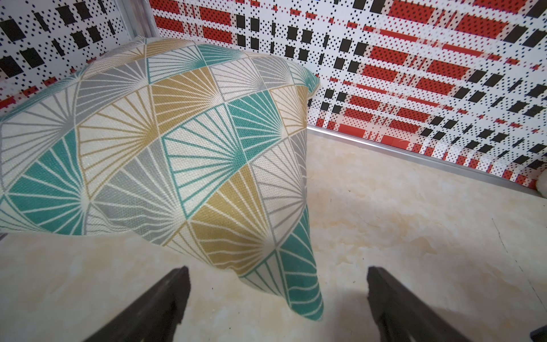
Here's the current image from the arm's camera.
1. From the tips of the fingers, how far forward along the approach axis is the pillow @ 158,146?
10.0 cm.
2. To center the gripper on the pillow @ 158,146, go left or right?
Left.
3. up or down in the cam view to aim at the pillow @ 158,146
Up.
